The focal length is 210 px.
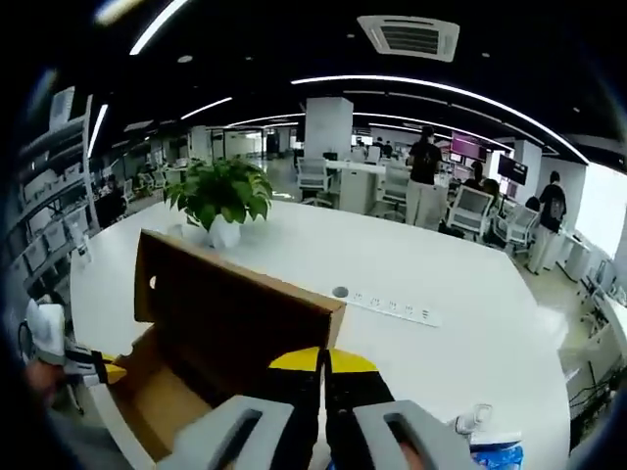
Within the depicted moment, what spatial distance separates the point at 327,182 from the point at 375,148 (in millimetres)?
2523

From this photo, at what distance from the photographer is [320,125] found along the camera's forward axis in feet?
14.941

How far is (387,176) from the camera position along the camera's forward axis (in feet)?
9.398

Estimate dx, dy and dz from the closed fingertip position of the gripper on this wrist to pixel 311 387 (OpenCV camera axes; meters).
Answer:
(-0.016, -0.004, -0.060)

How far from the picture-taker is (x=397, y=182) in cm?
282.2

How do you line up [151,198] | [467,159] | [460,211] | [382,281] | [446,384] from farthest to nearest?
[151,198]
[467,159]
[460,211]
[382,281]
[446,384]

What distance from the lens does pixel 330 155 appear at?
15.620 feet

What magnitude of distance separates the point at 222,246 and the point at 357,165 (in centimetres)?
289.9

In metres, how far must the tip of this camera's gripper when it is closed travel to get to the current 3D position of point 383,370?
0.259

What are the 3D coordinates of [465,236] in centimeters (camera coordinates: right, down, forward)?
(184.7, -20.1, 221.8)

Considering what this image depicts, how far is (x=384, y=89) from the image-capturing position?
362.9 centimetres

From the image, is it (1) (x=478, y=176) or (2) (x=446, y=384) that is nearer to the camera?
(2) (x=446, y=384)

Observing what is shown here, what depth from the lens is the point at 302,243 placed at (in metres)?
0.716

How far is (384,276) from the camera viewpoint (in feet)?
1.855

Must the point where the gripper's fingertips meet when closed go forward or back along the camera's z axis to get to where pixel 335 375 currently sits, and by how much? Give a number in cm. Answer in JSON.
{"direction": "back", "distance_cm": 4.9}

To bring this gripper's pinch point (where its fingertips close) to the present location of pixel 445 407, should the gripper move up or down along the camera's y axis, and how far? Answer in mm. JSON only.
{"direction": "down", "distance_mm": 207}

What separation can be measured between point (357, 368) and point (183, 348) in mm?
276

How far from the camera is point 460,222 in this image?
2080 mm

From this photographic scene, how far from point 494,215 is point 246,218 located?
2929 mm

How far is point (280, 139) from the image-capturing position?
16.829 ft

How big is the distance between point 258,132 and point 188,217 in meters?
5.632

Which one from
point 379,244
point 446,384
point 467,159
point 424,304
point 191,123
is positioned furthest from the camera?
point 191,123

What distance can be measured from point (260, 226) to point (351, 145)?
509.7 cm

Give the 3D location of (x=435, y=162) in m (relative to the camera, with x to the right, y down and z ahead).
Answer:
(1.433, -1.147, 2.182)

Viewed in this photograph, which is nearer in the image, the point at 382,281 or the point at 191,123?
the point at 382,281

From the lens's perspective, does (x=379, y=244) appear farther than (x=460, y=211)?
No

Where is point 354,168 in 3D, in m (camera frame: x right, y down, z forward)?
(0.468, -1.243, 2.902)
